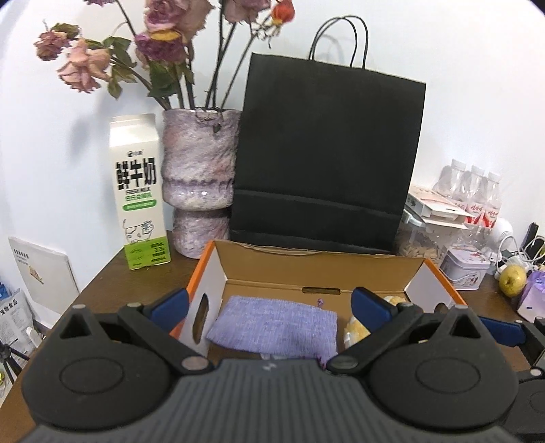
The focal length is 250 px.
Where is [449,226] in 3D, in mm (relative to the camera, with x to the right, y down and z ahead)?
(284, 0, 330)

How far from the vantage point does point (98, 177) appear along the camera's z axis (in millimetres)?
483

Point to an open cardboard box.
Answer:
[320,269]

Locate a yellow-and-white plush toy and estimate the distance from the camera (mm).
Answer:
(356, 332), 239 mm

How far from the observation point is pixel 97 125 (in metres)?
0.43

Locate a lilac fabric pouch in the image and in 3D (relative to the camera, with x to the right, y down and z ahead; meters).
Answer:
(272, 329), at (0.002, 0.115, 0.271)

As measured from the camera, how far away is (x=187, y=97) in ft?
1.08

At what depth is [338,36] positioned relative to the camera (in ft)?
1.13

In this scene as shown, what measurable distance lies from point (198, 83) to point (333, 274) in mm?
398

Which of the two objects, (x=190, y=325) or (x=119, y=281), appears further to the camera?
(x=119, y=281)

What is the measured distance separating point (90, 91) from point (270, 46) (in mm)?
299

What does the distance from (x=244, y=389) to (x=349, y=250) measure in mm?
351

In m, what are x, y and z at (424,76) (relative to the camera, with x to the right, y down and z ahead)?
(0.291, -0.285, 0.354)

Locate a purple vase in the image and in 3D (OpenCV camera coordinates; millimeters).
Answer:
[199,180], at (-99, -64, 339)

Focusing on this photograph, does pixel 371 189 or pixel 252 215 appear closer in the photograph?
pixel 371 189

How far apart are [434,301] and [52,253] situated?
3.180ft

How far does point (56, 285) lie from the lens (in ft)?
2.12

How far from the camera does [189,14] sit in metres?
0.19

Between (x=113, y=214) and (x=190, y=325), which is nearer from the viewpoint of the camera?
(x=190, y=325)

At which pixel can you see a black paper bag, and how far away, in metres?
(323, 156), 0.336 metres

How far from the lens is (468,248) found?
1.341ft

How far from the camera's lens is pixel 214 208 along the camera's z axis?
14.33 inches

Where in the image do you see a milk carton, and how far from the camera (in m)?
[138,191], 0.320 m
